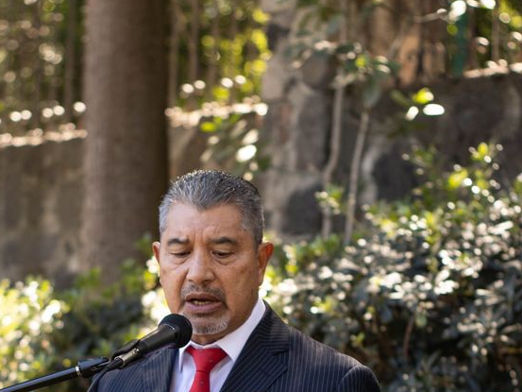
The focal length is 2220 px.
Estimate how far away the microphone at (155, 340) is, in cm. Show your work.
Edges: (110, 359), (192, 330)
Actual size across the line of sight ≈ 20.3 cm
Apparent size = √((192 − 110)² + (359 − 330)²) = 87 px
Depth = focal length × actual size ÷ apparent size = 2220 × 20.3 ÷ 87 = 518.0 cm
